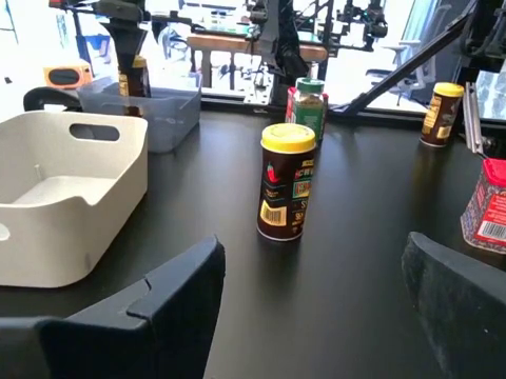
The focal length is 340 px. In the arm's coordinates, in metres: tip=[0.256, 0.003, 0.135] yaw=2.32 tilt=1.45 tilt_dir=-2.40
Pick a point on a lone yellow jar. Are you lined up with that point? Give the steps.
Lone yellow jar: pixel (286, 182)
Going straight down, the gripper lands: below the picture
Offset right in the picture ≈ -0.001 m
Offset up in the picture ≈ 0.207 m
Picture right, in the arm's axes = (cos(yaw), sin(yaw)) = (cos(2.32), sin(2.32)) = (-0.681, 0.732)
Picture up, in the arm's axes = (-sin(yaw), cos(yaw)) = (-0.732, -0.681)
Move = offset right * picture right + offset up * picture up = -0.001 * (-0.681, 0.732) + 0.207 * (-0.732, -0.681) = (-0.151, -0.142) m
Goal = tip + move = (0.256, 0.003) + (-0.151, -0.142) = (0.105, -0.139) m
Distance to move = sqrt((-0.151)^2 + (-0.142)^2) = 0.207 m
Lined up (within 0.02 m)? 0.207 >= 0.02, so no
